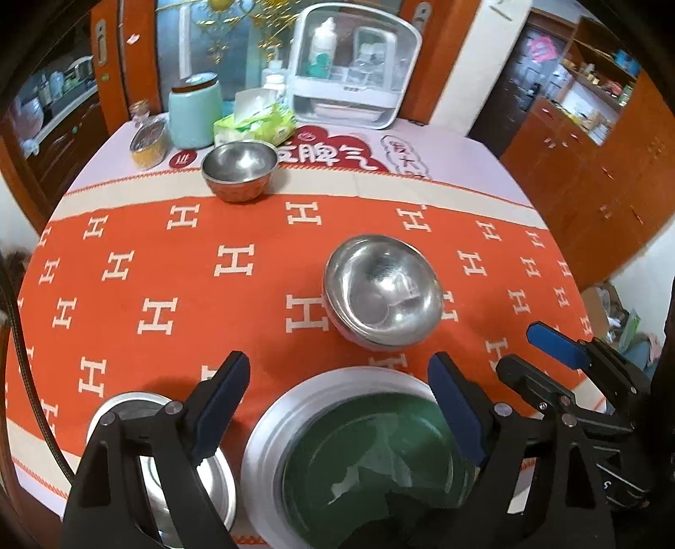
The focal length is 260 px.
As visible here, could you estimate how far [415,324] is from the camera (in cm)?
24.4

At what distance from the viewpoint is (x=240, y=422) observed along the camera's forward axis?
0.211 metres

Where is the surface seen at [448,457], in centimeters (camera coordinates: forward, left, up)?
(19.8, -11.0, -16.7)

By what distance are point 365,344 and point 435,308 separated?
83mm

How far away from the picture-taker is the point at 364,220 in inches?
14.55

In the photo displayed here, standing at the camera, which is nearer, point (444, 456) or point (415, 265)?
point (444, 456)

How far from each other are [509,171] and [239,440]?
2480mm

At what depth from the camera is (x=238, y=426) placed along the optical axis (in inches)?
8.22

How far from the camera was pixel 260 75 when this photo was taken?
48.1 cm

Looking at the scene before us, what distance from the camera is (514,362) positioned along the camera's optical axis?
0.117m

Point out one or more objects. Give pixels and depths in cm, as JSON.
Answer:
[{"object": "green plate", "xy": [380, 477], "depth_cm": 18.3}, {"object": "small bowl", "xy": [238, 169], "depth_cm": 33.6}]

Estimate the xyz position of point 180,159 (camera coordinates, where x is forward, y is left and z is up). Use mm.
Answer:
(376, 289, 236)

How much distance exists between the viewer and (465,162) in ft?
1.842

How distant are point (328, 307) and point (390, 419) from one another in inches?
4.57

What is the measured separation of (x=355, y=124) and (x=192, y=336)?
55.1 cm

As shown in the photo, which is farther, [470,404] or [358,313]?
[358,313]

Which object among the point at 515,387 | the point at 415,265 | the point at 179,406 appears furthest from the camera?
the point at 415,265

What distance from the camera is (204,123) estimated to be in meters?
0.354
